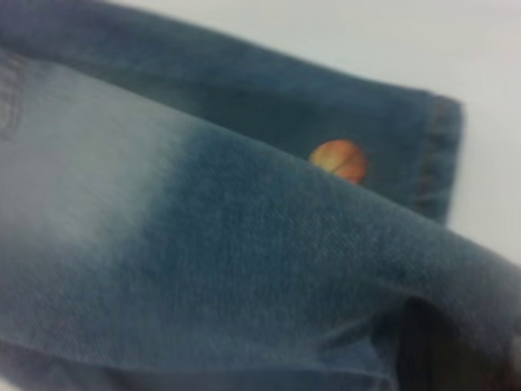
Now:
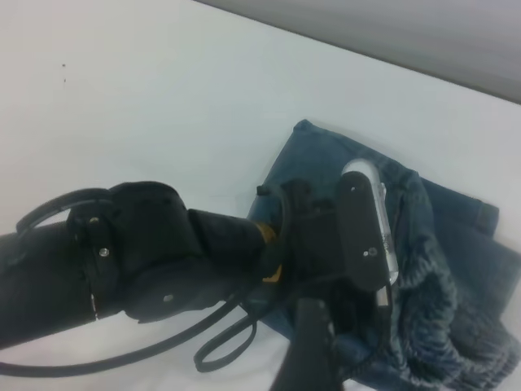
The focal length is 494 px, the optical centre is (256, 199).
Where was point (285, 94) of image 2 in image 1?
out of view
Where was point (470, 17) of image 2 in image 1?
out of view
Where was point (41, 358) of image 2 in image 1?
out of view
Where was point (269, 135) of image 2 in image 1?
out of view
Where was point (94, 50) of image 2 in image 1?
out of view
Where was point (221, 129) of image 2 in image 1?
out of view
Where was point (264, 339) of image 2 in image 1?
out of view
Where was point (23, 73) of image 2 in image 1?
out of view
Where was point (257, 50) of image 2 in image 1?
out of view
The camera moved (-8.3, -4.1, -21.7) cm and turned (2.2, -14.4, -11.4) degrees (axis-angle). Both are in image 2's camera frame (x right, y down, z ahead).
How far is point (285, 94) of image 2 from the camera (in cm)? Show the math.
In image 1: out of view, so can't triangulate
Depth ≈ 58.2 cm
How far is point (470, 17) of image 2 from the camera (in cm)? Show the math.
In image 1: out of view, so can't triangulate
Depth ≈ 51.6 cm
